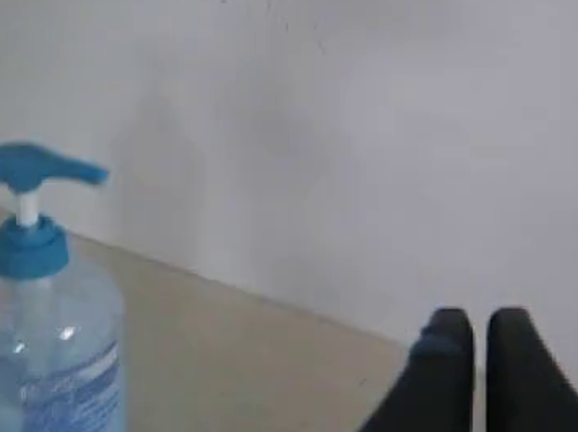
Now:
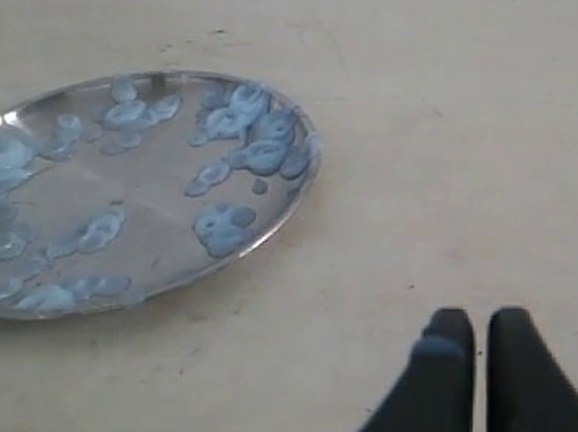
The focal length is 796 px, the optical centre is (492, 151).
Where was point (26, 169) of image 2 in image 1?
out of view
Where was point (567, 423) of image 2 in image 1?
on the gripper
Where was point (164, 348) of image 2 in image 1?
out of view
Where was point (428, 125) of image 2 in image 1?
out of view
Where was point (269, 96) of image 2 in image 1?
out of view
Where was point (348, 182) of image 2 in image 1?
out of view
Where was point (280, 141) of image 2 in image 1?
out of view
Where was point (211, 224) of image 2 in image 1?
out of view
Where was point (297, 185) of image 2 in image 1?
out of view
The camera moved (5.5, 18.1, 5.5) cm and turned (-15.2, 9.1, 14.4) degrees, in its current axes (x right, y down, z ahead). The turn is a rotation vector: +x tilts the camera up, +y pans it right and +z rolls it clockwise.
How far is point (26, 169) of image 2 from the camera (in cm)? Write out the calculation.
Match in image 1: out of view, so can't triangulate
Depth ≈ 44.8 cm
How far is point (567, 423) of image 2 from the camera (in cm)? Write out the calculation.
Match in image 1: it moves with the camera, so can't triangulate
Depth ≈ 8.4 cm
